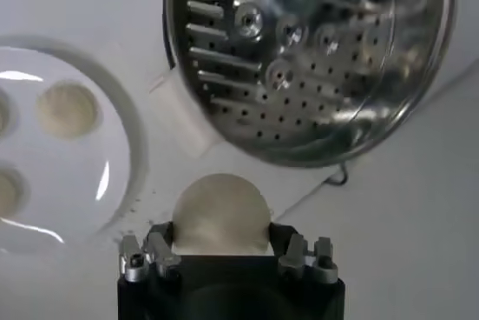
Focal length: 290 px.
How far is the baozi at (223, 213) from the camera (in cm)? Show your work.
Real span ≈ 7.7 cm
Endpoints: (173, 213), (270, 213)
Span in pixels = 270 − 173 = 97 px
Distance = focal length × real span / span in pixels = 290 × 7.7 / 97 = 23.0 cm
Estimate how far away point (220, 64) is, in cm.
33.8
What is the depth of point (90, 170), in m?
0.47
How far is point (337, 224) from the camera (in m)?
0.59
